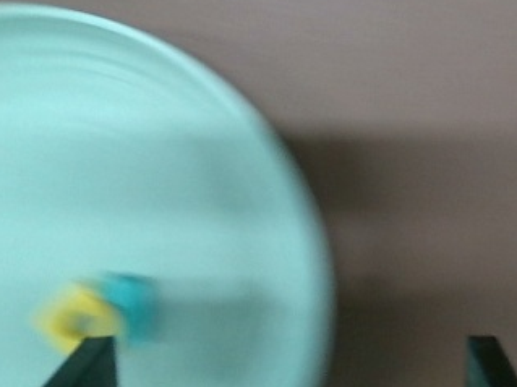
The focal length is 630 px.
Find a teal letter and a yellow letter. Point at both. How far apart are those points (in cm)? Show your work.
Teal letter: at (130, 303), depth ~ 22.0 cm
Yellow letter: at (68, 316), depth ~ 21.9 cm
Difference in the image plane ~ 2.2 cm
Depth difference = 22.0 - 21.9 = 0.1 cm
Distance = sqrt(difference in the image plane**2 + depth difference**2) = sqrt(2.2**2 + 0.1**2) = 2.2 cm
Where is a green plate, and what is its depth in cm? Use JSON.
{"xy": [5, 174], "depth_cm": 22.0}
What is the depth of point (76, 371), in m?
0.13
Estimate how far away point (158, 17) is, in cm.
22.7
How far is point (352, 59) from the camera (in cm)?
22.9
